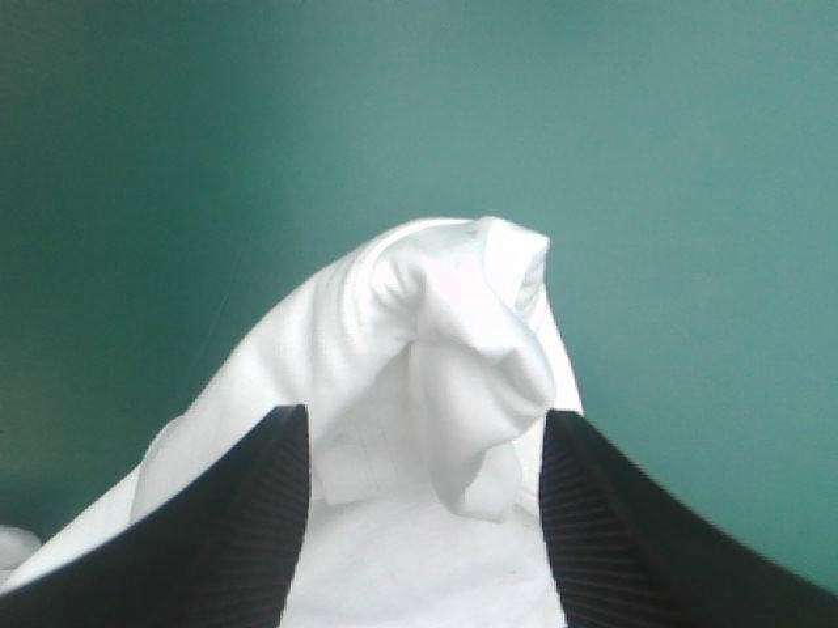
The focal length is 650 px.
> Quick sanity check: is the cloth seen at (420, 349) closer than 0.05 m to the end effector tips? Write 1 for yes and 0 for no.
1
